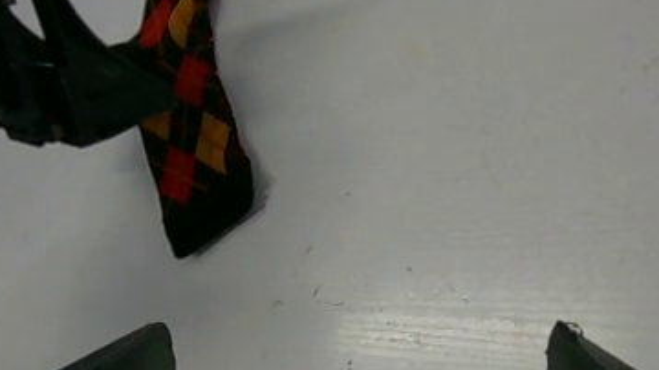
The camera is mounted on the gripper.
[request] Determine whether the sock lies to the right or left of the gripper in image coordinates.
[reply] Left.
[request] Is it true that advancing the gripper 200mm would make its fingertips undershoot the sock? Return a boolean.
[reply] True
